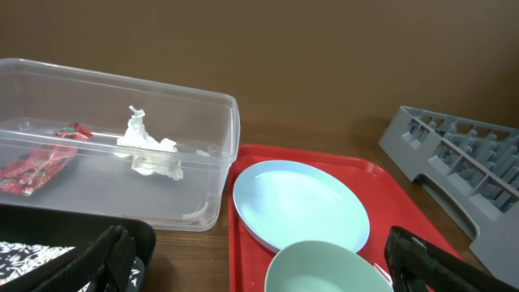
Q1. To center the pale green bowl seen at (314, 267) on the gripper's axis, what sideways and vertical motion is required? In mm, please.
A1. Right by 56 mm / down by 156 mm

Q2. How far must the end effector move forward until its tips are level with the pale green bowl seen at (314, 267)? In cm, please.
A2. 11.6 cm

